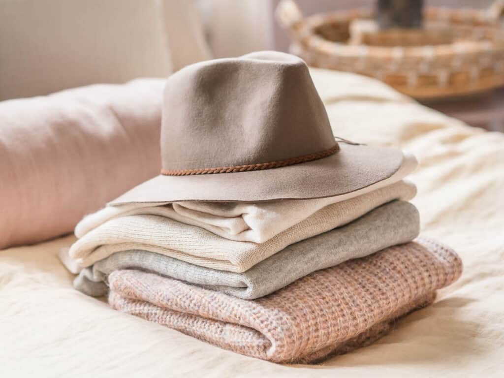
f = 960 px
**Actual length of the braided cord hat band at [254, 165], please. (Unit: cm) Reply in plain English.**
The actual length of the braided cord hat band at [254, 165] is close to 20.1 centimetres.

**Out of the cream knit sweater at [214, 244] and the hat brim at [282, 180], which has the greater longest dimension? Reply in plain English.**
When sizing up the cream knit sweater at [214, 244] and the hat brim at [282, 180], the larger one is the cream knit sweater.

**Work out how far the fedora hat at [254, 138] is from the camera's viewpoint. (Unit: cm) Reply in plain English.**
The fedora hat at [254, 138] is at a depth of 106.0 centimetres.

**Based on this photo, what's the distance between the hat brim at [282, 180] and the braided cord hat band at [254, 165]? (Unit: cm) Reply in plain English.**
The Euclidean distance from the hat brim at [282, 180] to the braided cord hat band at [254, 165] measures 4.9 centimetres.

